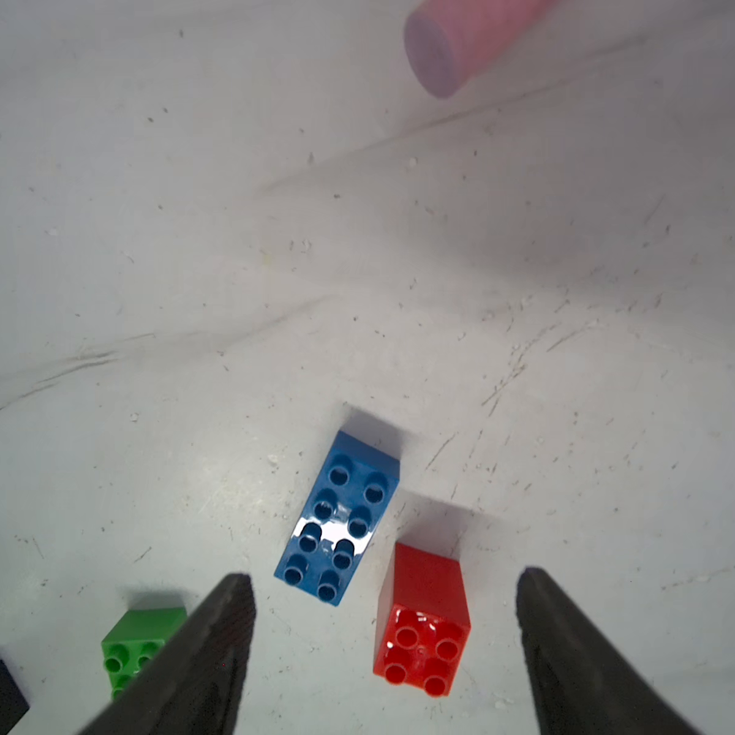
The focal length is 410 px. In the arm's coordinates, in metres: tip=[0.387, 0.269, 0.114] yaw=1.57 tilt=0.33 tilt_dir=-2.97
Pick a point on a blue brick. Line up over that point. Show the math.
Blue brick: pixel (358, 478)
Spot straight below the gripper: (397, 447)
Offset right in the picture ≈ -0.016 m
Offset up in the picture ≈ -0.007 m
Picture right, in the arm's axes = (cos(yaw), sin(yaw)) = (cos(1.57), sin(1.57)) = (0.001, 1.000)
Picture up, in the arm's axes = (-sin(yaw), cos(yaw)) = (-1.000, 0.001)
Move = offset right × picture right + offset up × picture up = -0.016 × (0.001, 1.000) + (-0.007) × (-1.000, 0.001) = (0.007, -0.016) m
Goal = tip + move = (0.387, 0.269) + (0.007, -0.016) = (0.394, 0.253) m
Length of the move = √(0.007² + (-0.016)²) = 0.017 m
Already lined up (within 0.02 m)? 0.017 < 0.02, so yes
